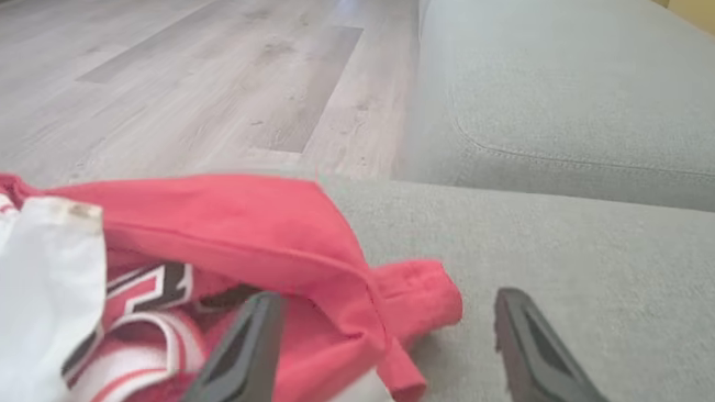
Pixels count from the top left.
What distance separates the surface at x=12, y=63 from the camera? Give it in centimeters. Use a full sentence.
The camera is separated from the surface at x=12, y=63 by 172.6 centimeters.
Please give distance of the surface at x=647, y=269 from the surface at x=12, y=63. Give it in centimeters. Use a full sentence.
The distance of the surface at x=647, y=269 from the surface at x=12, y=63 is about 193.4 centimeters.
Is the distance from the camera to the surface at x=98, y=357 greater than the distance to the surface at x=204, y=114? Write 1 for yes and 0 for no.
0
